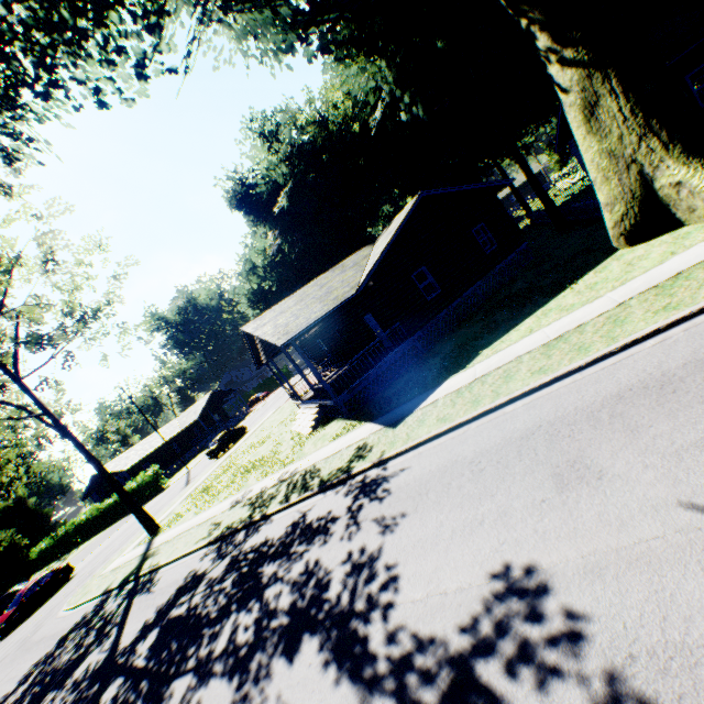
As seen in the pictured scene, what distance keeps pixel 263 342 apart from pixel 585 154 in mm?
16733

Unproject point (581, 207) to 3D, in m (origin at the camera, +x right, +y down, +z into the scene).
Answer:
(13.53, -8.53, 20.77)

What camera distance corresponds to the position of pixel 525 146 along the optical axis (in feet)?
98.6

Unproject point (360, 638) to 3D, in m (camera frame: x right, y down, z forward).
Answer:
(0.12, 4.15, 5.10)

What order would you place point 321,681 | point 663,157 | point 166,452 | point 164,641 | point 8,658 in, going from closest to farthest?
1. point 321,681
2. point 164,641
3. point 663,157
4. point 8,658
5. point 166,452

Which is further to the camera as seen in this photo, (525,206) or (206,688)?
(525,206)

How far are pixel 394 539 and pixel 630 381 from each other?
5119 mm

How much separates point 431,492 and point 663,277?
7671 millimetres

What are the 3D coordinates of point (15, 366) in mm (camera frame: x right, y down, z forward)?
(-18005, 796, 18859)

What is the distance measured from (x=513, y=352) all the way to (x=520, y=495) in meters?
5.77

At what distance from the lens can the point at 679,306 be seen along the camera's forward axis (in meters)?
7.08

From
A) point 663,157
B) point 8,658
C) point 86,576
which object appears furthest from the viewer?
point 86,576

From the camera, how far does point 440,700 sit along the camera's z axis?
376 cm

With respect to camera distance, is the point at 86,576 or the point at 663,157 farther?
the point at 86,576

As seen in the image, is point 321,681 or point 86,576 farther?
point 86,576

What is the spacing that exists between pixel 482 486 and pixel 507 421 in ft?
6.24

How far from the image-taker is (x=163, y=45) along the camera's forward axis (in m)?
13.5

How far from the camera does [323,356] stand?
100ft

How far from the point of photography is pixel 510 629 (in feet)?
12.9

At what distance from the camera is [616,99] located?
10.4 meters

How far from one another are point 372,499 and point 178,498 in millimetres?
23950

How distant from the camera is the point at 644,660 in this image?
3.03 metres

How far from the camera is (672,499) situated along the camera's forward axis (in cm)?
403
